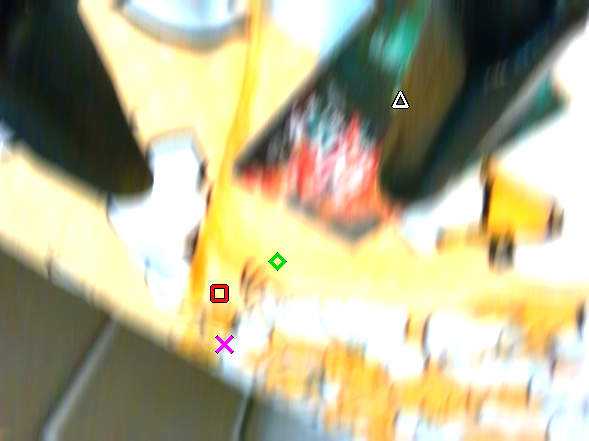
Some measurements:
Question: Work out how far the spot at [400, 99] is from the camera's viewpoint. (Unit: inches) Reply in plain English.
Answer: I'd say 3.5 inches.

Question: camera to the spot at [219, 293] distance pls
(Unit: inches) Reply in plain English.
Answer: Estimated at 14.7 inches.

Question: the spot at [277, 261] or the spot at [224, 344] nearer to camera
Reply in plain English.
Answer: That's the spot at [277, 261].

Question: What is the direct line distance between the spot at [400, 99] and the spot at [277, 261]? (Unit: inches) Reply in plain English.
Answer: Just about 11.9 inches.

